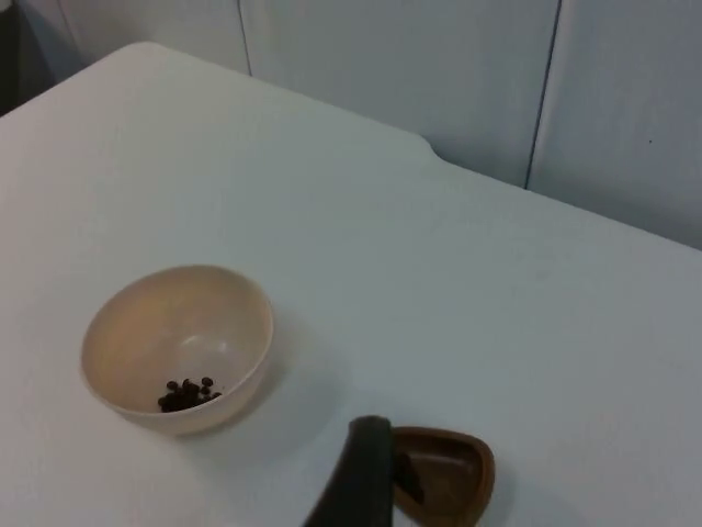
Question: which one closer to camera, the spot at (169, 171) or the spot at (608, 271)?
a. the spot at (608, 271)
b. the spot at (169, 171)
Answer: a. the spot at (608, 271)

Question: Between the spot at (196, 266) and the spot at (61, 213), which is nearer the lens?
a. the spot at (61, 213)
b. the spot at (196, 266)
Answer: b. the spot at (196, 266)

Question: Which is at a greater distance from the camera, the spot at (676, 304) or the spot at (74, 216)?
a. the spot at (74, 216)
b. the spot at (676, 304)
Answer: a. the spot at (74, 216)

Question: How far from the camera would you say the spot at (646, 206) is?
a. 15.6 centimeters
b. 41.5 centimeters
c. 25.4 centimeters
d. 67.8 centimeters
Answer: d. 67.8 centimeters

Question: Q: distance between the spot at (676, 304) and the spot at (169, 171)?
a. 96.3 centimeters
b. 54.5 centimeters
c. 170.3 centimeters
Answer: b. 54.5 centimeters

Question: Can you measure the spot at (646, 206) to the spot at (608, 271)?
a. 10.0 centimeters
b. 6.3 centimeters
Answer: a. 10.0 centimeters

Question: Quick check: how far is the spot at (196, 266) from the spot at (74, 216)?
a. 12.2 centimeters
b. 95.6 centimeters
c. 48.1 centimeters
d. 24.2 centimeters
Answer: d. 24.2 centimeters

